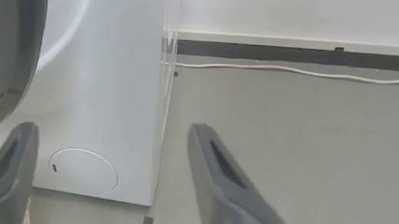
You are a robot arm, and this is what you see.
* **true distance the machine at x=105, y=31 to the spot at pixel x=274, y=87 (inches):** 24.7
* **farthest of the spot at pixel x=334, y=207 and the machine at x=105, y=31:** spot at pixel x=334, y=207
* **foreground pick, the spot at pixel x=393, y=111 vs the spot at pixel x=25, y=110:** spot at pixel x=25, y=110
